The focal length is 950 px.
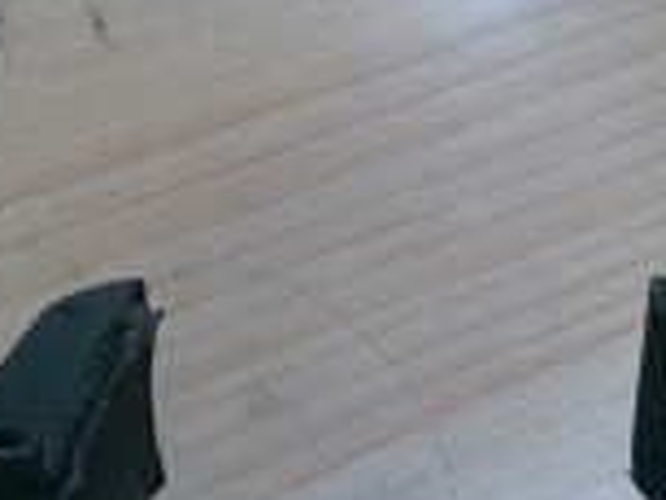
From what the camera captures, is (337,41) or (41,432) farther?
(337,41)

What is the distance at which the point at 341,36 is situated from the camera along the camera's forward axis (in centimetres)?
20.6

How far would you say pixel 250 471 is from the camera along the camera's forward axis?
0.14 m

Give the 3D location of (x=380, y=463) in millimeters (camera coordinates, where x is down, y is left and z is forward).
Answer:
(33, -7, 145)

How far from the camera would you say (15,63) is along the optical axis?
0.20 m

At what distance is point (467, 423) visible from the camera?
0.15m

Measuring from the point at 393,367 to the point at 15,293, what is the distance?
68mm

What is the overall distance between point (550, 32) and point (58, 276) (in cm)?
11.5

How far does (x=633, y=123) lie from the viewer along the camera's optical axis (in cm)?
19.0

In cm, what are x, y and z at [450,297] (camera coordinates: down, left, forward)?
(0.8, -2.0, 16.4)

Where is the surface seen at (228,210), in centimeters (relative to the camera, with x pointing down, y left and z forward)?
(-0.7, 2.0, 17.7)

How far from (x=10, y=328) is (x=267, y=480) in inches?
2.12

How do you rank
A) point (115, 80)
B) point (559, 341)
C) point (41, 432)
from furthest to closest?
point (115, 80) > point (559, 341) > point (41, 432)

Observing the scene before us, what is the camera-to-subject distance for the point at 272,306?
163 millimetres

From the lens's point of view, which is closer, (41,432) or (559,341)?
(41,432)

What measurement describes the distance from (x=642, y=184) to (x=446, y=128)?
3.9cm

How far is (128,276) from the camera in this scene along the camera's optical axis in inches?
6.61

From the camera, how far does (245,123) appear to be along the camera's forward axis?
0.19 meters

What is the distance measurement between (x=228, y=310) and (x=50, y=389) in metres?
0.09

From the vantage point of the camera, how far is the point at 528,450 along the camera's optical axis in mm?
147

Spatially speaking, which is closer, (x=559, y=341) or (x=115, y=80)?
(x=559, y=341)

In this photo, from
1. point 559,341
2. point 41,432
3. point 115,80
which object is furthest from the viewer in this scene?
point 115,80

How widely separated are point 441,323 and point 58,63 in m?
0.10
